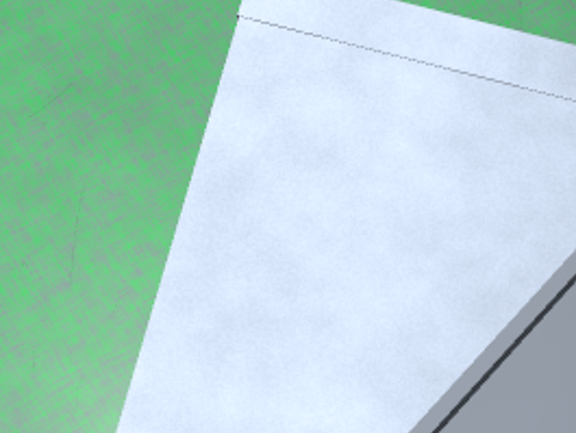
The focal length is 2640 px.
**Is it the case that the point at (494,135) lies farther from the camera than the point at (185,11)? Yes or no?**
No

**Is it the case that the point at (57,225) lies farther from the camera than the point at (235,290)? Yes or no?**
Yes

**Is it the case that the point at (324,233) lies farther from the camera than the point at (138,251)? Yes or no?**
No

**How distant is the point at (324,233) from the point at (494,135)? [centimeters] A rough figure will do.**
6 cm

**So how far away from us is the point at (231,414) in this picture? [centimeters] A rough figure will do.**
70 cm

